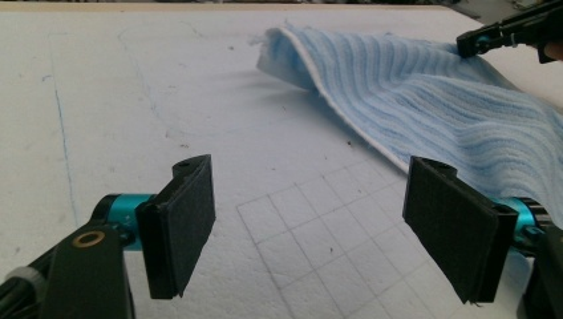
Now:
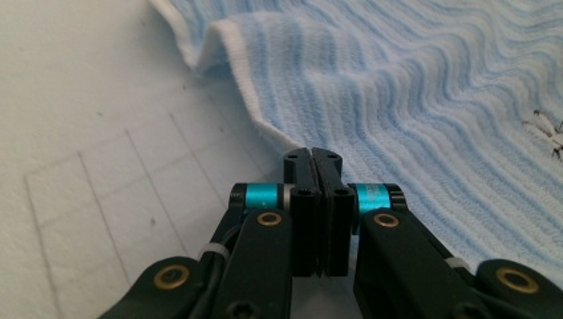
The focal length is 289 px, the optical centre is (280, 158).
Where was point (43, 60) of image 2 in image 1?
[224, 126]
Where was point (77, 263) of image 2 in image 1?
[288, 272]
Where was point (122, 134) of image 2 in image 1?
[293, 185]
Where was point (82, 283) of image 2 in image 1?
[296, 287]
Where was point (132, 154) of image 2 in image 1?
[303, 200]
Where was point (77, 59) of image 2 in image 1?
[247, 128]
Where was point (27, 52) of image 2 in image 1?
[212, 119]
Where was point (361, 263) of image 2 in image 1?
on the gripper
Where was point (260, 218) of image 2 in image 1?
on the gripper
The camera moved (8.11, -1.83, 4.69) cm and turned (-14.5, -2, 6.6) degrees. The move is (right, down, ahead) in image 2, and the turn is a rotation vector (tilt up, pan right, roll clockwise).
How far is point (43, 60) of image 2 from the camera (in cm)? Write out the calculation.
Same point in image 1: (224, 126)
Lens distortion: small
Without the rotation = (224, 126) rotated by (14.5, 2, -6.6) degrees = (224, 55)
Parallax in x = 224 - 43 = 181 px
Pixels from centre = 224 - 280 = -56 px
Depth = (focal length * move right - pixels from centre * move ahead) / parallax = (289 * 8.11 - (-56) * 4.69) / 181 = (2343.79 - (-262.64)) / 181 = 2606.43 / 181 = 14.4 cm
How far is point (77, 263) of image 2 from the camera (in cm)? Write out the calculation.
Same point in image 1: (288, 272)
Lens distortion: small
Without the rotation = (288, 272) rotated by (14.5, 2, -6.6) degrees = (306, 192)
Parallax in x = 306 - 77 = 229 px
Pixels from centre = 306 - 280 = 26 px
Depth = (focal length * move right - pixels from centre * move ahead) / parallax = (289 * 8.11 - 26 * 4.69) / 229 = (2343.79 - 121.94) / 229 = 2221.85 / 229 = 9.7 cm
